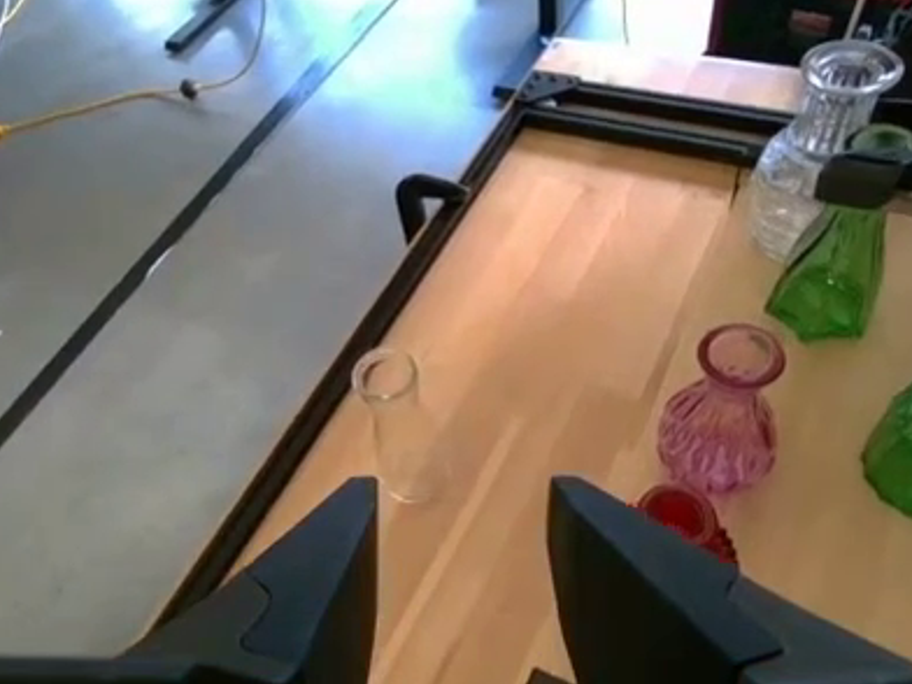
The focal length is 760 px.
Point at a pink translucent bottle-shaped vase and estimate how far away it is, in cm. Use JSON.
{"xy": [717, 426], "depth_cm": 37.7}
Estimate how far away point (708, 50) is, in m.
2.104
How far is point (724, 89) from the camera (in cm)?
83.4
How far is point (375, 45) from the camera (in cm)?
262.0
